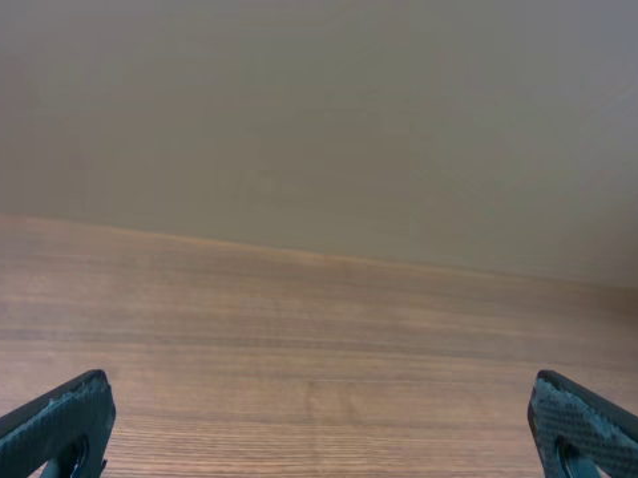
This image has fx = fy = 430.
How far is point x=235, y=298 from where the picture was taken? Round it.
around 49 centimetres
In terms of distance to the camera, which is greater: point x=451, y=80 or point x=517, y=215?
point x=517, y=215
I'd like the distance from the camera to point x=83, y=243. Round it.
around 54 centimetres
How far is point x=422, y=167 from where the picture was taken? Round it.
around 61 centimetres
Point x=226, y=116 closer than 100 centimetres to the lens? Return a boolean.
true
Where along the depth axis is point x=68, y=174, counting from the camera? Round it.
around 56 centimetres
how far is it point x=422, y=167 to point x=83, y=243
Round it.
around 46 centimetres
